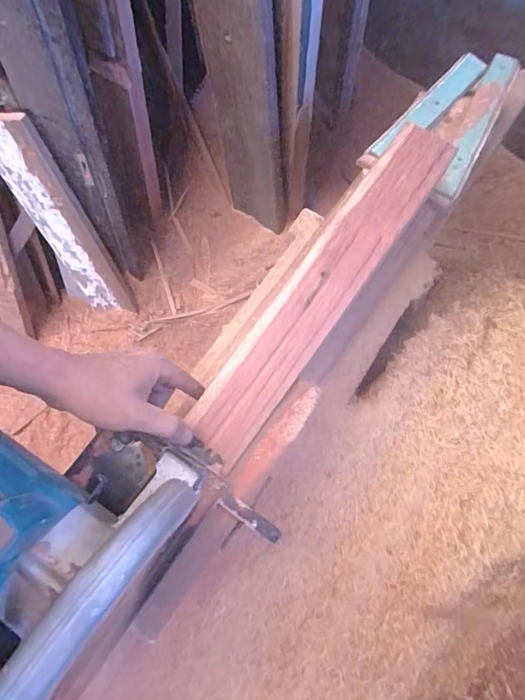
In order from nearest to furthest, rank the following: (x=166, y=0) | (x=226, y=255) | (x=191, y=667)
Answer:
(x=191, y=667) → (x=166, y=0) → (x=226, y=255)

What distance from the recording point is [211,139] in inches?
51.53

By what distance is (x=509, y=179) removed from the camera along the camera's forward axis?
4.368 ft

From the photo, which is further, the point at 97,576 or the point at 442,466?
the point at 442,466

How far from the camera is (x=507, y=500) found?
23.20 inches

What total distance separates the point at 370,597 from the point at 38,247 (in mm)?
1118

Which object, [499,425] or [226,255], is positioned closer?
[499,425]

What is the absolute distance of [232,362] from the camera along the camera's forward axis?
1.468 ft

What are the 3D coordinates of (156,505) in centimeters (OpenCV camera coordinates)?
(-7.8, 11.4, 32.3)

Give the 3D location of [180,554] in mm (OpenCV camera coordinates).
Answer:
(-74, 185, 398)

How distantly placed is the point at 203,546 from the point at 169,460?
0.09 metres

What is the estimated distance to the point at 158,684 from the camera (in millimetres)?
498

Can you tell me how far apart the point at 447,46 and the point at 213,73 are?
2.148 feet

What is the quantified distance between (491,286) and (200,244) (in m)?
0.79

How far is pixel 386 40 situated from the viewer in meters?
1.16

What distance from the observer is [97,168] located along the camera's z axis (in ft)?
3.04

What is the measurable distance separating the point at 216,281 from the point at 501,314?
81.6 centimetres

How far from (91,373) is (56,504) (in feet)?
0.34

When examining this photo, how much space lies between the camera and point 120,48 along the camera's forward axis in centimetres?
88.8

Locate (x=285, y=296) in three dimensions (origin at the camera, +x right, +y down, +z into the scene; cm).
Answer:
(2.5, -5.6, 46.3)

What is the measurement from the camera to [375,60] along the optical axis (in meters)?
1.19

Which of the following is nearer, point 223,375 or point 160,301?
point 223,375

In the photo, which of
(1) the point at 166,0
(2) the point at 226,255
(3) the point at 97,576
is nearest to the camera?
(3) the point at 97,576
